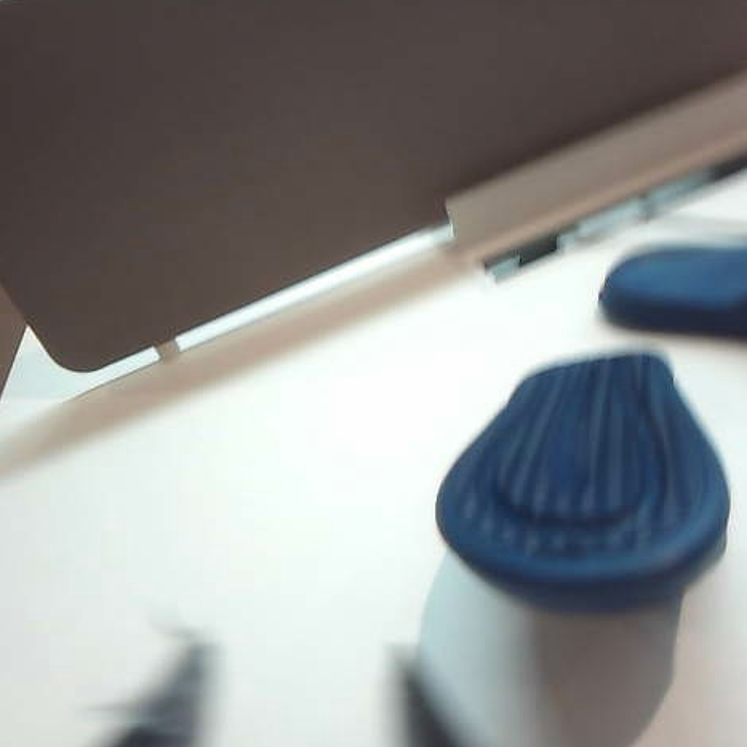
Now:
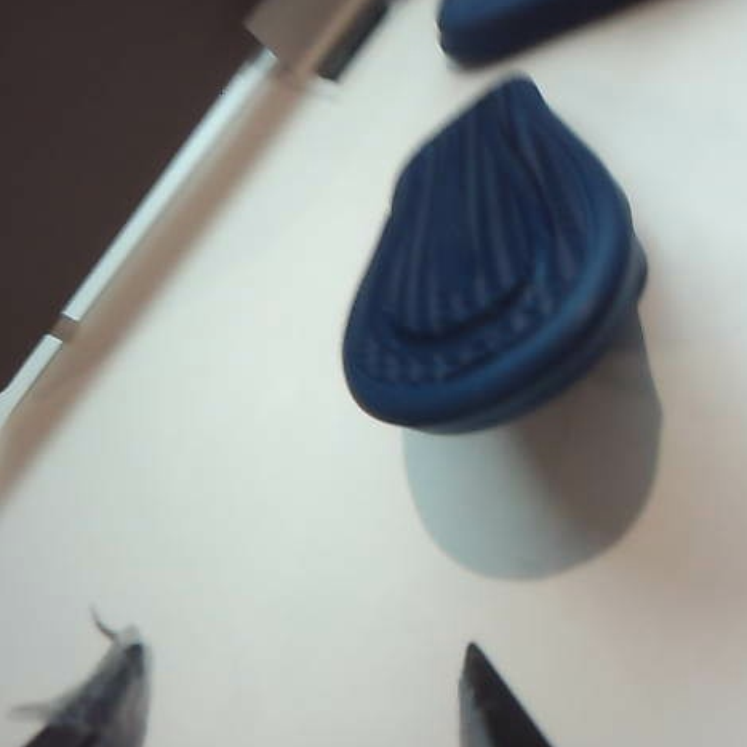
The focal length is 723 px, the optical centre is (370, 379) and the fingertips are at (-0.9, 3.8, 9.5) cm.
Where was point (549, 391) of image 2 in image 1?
[610, 607]
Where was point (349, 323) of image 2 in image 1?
[454, 468]
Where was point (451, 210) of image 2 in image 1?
[575, 428]
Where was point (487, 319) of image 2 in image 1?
[586, 524]
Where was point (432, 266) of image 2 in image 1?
[544, 462]
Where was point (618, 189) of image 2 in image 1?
[728, 480]
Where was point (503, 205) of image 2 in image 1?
[624, 445]
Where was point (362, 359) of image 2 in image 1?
[460, 501]
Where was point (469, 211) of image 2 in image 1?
[592, 437]
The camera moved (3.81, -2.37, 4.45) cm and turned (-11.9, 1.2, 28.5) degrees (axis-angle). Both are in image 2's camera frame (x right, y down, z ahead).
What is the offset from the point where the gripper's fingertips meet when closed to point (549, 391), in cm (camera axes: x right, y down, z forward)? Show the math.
Match in image 1: (610, 607)
Lens distortion: small
Without the rotation = (610, 607) rotated by (11.9, -1.2, -28.5) degrees = (629, 323)
Disparity in x = 629 - 549 = 80 px
Pixels from centre = 629 - 370 = 259 px
Depth = (focal length * move right - pixels from centre * move ahead) / disparity = (723 * 3.81 - 259 * 4.45) / 80 = (2754.63 - 1152.55) / 80 = 1602.08 / 80 = 20.0 cm
Right of the camera = (x - centre x) * depth / focal length = (549 - 370) * 20.0 / 723 = 5.0 cm
Down from the camera = (y - centre y) * depth / focal length = (391 - 379) * 20.0 / 723 = 0.3 cm
Offset = (right, down, depth) - fingertips = (5.0, 0.3, 20.0) - (-0.9, 3.8, 9.5) = (5.9, -3.5, 10.5) cm
Would closing now pinch that exact spot? no
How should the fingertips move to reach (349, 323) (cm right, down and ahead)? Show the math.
Match in image 1: (454, 468)
Lens distortion: small
Without the rotation = (454, 468) rotated by (11.9, -1.2, -28.5) degrees = (435, 276)
Disparity in x = 435 - 349 = 86 px
Pixels from centre = 435 - 370 = 65 px
Depth = (focal length * move right - pixels from centre * move ahead) / disparity = (723 * 3.81 - 65 * 4.45) / 86 = (2754.63 - 289.25) / 86 = 2465.38 / 86 = 28.7 cm
Right of the camera = (x - centre x) * depth / focal length = (349 - 370) * 28.7 / 723 = -0.8 cm
Down from the camera = (y - centre y) * depth / focal length = (323 - 379) * 28.7 / 723 = -2.2 cm
Offset = (right, down, depth) - fingertips = (-0.8, -2.2, 28.7) - (-0.9, 3.8, 9.5) = (0.1, -6.0, 19.2) cm
Would closing now pinch that exact spot? no
